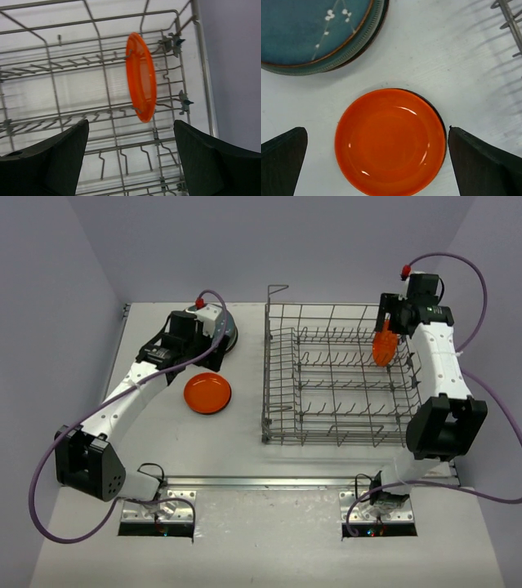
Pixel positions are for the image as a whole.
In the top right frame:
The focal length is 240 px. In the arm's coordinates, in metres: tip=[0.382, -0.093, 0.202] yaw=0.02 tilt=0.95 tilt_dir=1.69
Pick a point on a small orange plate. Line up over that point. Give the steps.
Small orange plate: pixel (390, 144)
Where the gripper would land: (400, 124)
Offset right in the picture ≈ -0.014 m
Offset up in the picture ≈ -0.028 m
Picture right, in the arm's axes = (cos(yaw), sin(yaw)) = (cos(0.02), sin(0.02)) = (1.000, 0.020)
Picture up, in the arm's axes = (-sin(yaw), cos(yaw)) = (-0.020, 1.000)
Move = offset right × picture right + offset up × picture up = -0.014 × (1.000, 0.020) + (-0.028) × (-0.020, 1.000) = (-0.013, -0.028) m
Target = tip + move = (0.382, -0.093) + (-0.013, -0.028) = (0.369, -0.121) m
Distance to move = √((-0.013)² + (-0.028)²) = 0.031 m
Lined up before the move (within 0.02 m)? 0.031 ≥ 0.02, so no
